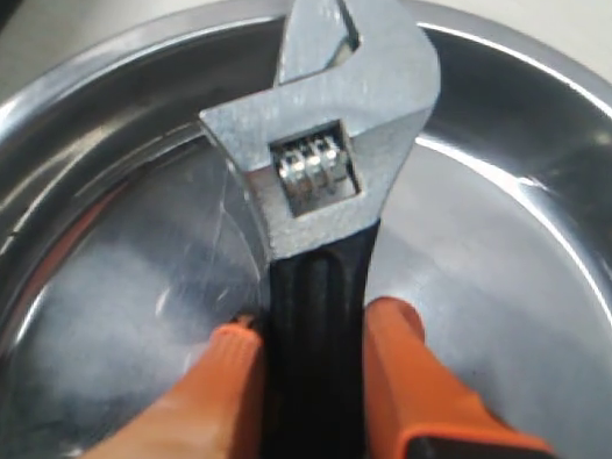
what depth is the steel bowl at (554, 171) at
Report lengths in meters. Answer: 0.169 m
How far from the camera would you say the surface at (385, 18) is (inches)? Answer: 4.2 in
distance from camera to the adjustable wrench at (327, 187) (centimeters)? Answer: 10.4 cm
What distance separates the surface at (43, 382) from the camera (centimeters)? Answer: 16.6 cm
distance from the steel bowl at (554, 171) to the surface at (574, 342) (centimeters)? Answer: 5.1 cm
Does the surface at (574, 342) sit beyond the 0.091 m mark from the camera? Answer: yep
